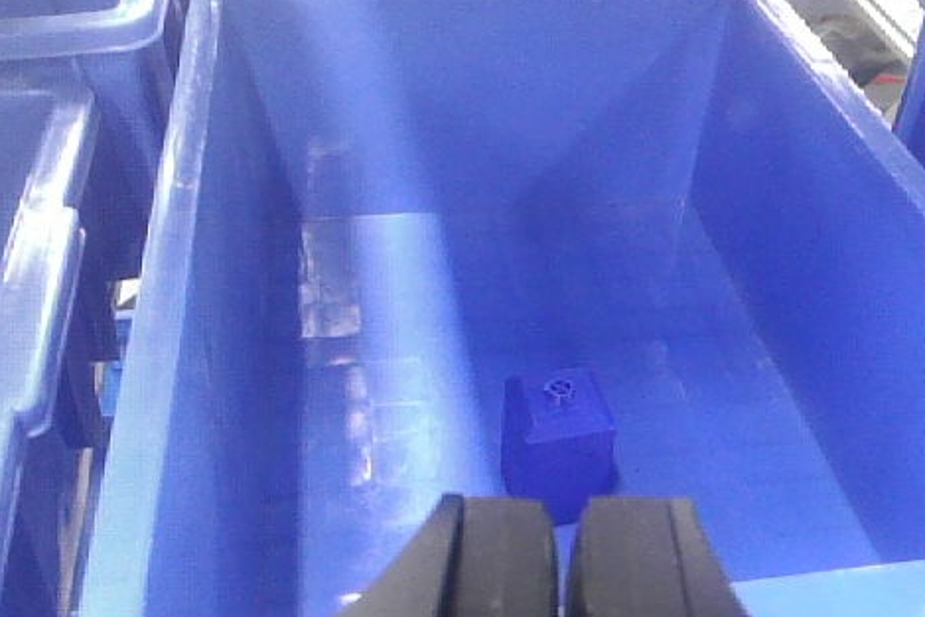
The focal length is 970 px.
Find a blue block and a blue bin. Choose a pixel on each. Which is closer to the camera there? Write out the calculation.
Blue block: at (557, 420), depth ≈ 45.9 cm
Blue bin: at (444, 186), depth ≈ 68.8 cm
Comparison: 45.9 < 68.8
Answer: blue block
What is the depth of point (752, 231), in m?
0.63
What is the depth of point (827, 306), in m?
0.53
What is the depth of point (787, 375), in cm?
58.3
